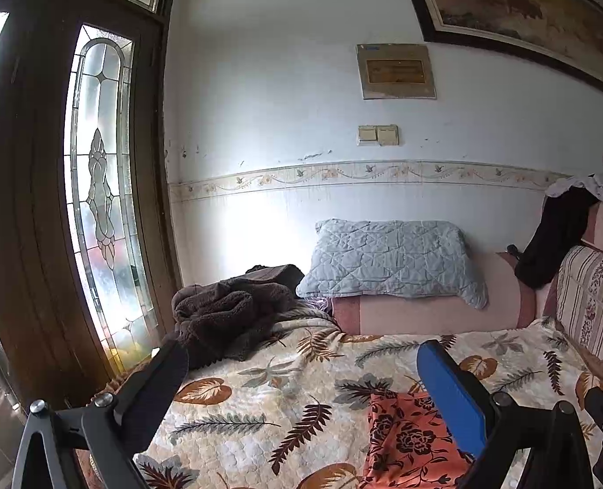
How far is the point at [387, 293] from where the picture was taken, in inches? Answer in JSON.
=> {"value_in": 32.4}
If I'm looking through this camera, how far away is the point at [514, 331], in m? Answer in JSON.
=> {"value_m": 0.712}
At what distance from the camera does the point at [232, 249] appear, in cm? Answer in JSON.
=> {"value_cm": 133.6}
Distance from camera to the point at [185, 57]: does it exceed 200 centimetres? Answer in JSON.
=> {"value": false}
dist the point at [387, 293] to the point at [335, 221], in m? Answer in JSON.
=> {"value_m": 0.411}
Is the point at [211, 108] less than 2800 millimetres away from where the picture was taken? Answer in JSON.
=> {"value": true}
